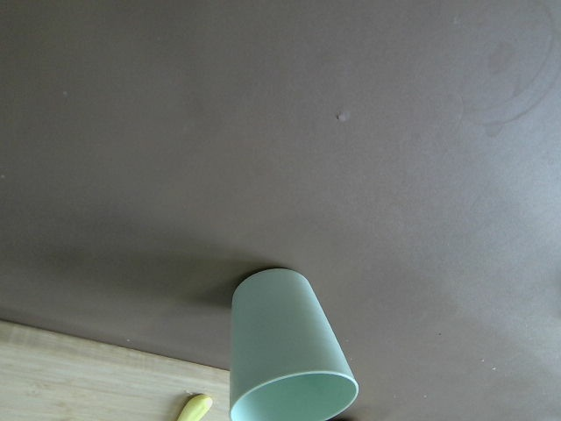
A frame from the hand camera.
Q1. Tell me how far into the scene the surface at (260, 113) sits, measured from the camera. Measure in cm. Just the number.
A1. 20.2

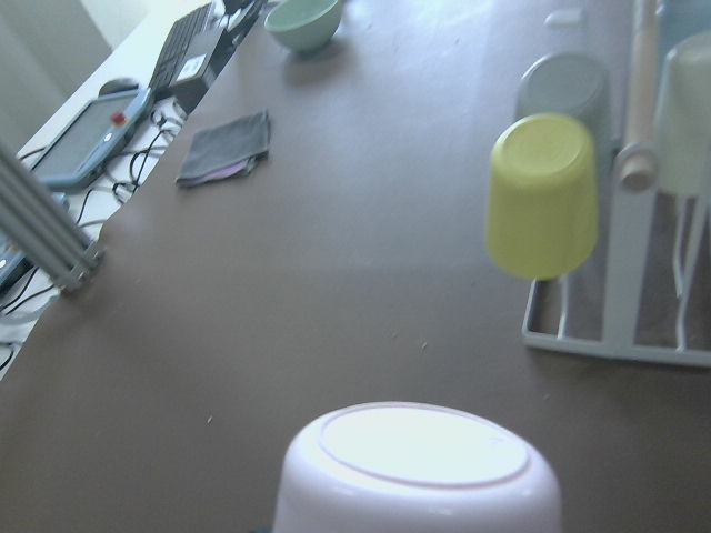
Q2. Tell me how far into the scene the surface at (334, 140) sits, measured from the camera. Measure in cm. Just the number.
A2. 68.2

